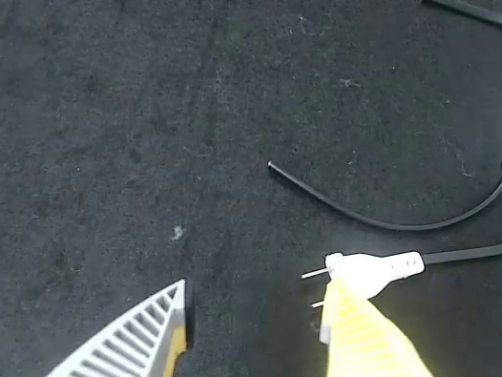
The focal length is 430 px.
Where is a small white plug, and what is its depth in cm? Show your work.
Location: (366, 274)
Endpoints: (374, 256), (375, 295)
Span in pixels = sqrt((375 - 374)^2 + (295 - 256)^2) = 39 px
True span ≈ 1.6 cm
Depth = focal length * true span / span in pixels = 430 * 1.6 / 39 = 17.6 cm
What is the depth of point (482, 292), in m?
0.187
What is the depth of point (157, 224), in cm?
19.4
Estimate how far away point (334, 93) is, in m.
0.214
